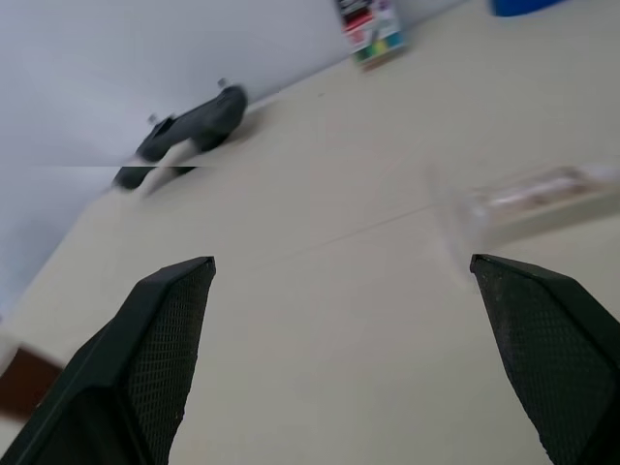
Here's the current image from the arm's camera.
How far off is the spot at (182,305) from the spot at (217,127), in inches? No need to be exact. Digits only.
=> 20
From where the camera sits, does the spot at (217,127) lie nearer than the spot at (508,293)? Answer yes or no.
=> no
I'd like to know how much farther the spot at (548,209) is than the spot at (182,305) from where the camera is. Use inches. No need to be exact. Digits only.
=> 6
